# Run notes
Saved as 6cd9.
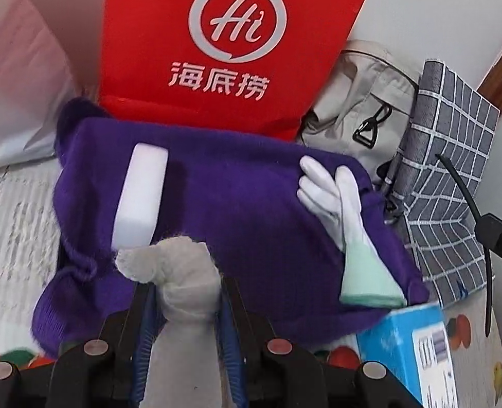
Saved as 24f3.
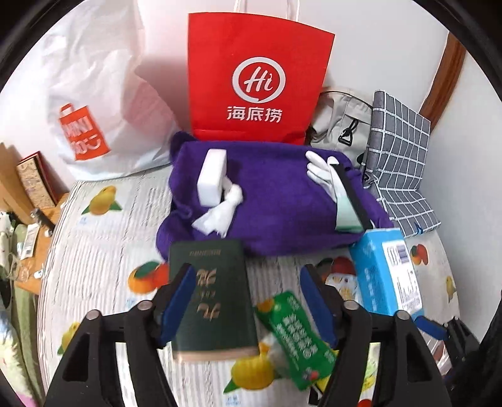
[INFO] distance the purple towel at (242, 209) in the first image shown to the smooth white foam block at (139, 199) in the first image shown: 12.2 cm
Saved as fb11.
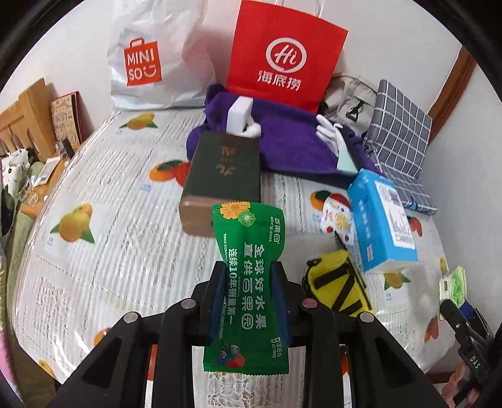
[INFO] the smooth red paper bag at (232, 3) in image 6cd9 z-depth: 22.3 cm
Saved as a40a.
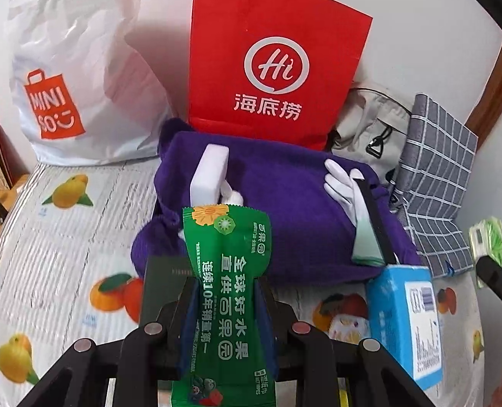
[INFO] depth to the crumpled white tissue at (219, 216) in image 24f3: 26.3 cm
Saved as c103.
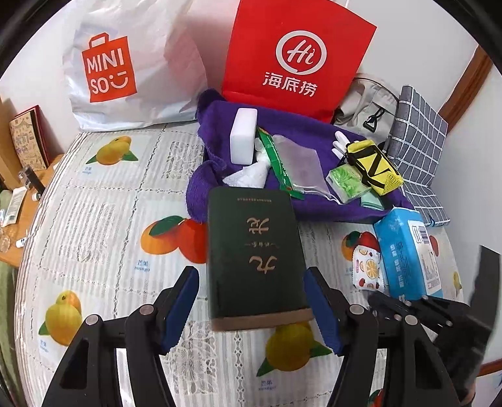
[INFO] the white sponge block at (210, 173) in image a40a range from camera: 26.0 cm
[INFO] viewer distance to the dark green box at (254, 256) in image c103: 14.5 cm
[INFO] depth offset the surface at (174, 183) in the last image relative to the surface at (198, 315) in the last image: 7.6 cm
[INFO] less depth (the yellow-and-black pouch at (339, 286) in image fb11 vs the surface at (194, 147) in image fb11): the yellow-and-black pouch at (339, 286) in image fb11
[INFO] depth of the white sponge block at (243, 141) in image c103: 24.3 cm
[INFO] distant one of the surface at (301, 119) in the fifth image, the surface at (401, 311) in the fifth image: the surface at (301, 119) in the fifth image
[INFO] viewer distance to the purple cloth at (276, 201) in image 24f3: 30.8 cm
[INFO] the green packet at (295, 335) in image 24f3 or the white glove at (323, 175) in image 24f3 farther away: the white glove
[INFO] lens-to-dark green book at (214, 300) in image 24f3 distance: 15.9 cm
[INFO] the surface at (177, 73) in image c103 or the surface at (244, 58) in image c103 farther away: the surface at (244, 58) in image c103
